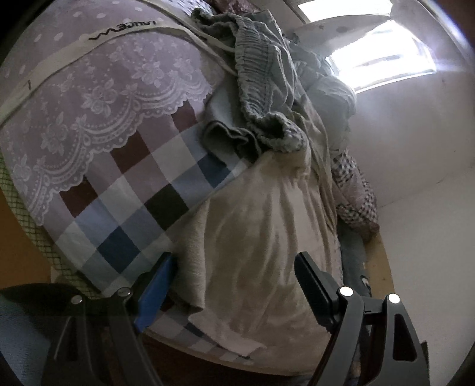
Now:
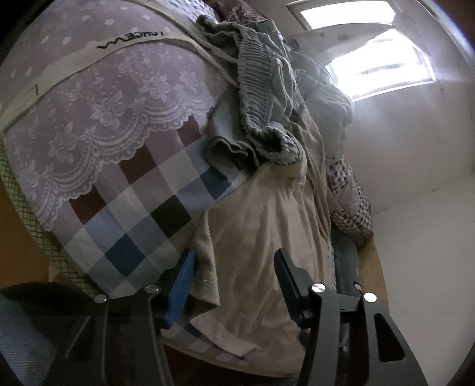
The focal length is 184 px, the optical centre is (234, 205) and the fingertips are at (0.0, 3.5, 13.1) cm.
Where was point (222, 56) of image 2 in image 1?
[219, 45]
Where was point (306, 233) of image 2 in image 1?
[313, 226]
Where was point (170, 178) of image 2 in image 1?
[165, 165]
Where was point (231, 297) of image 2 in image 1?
[234, 294]
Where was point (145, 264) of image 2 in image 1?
[140, 259]
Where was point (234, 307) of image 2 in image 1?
[237, 304]
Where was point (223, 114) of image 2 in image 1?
[222, 101]
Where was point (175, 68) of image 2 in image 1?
[169, 55]
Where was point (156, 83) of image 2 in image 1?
[149, 69]
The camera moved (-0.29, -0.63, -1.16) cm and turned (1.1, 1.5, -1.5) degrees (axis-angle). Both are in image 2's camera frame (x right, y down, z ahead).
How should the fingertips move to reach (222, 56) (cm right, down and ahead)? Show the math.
Same point in image 1: (219, 45)
Lens distortion: too large to triangulate
Depth by eye ≈ 19.7 cm
Right of the camera ≈ -1.7 cm
Down from the camera ≈ -21.3 cm
Offset = (right, down, depth) - fingertips = (-1.7, -21.3, 19.7) - (0.0, 3.5, 13.1) = (-1.7, -24.8, 6.6) cm
Is that point where the fingertips would close? no
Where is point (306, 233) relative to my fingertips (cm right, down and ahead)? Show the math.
Same point in image 1: (313, 226)
Lens distortion: small
With the camera's turn undone = (313, 226) rotated by (-1.1, -1.5, 1.5) degrees = (307, 231)
Parallax in y = 231 - 233 = -2 px, too small to triangulate
Depth by eye ≈ 30.4 cm
Right of the camera ≈ 12.8 cm
Down from the camera ≈ 5.0 cm
Offset = (right, down, depth) - fingertips = (12.8, 5.0, 30.4) - (0.0, 3.5, 13.1) = (12.8, 1.5, 17.3) cm
Is that point where the fingertips would close? no
